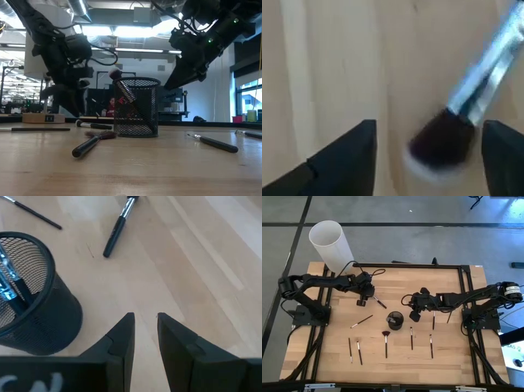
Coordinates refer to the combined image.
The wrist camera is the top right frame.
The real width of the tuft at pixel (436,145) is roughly 0.021 m.
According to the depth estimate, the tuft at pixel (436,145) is 0.135 m from the camera.
